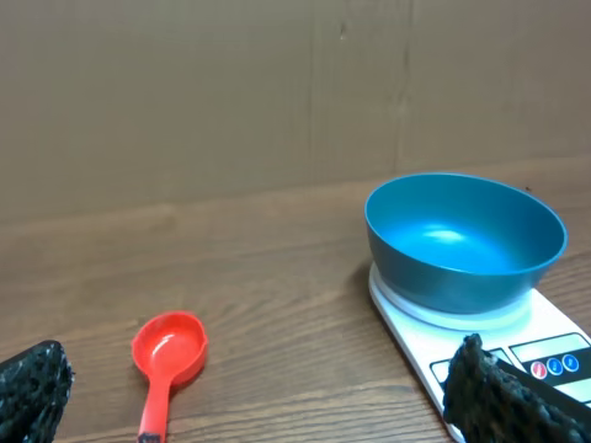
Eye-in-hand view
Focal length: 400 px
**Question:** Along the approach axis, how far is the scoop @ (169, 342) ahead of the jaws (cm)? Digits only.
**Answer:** 21

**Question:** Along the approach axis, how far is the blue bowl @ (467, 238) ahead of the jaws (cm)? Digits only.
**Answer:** 31

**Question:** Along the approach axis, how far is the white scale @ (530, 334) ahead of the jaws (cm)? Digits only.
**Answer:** 19

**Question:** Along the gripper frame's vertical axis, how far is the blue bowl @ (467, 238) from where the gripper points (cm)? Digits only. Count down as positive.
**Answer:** 13

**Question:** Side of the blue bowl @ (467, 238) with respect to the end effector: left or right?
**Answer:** right

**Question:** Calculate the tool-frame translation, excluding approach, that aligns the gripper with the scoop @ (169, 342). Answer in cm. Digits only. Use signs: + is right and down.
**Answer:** -9, 19

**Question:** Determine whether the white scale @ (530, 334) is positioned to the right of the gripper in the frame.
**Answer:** Yes.

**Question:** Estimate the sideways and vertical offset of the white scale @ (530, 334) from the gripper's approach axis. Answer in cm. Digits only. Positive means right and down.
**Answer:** 23, 16

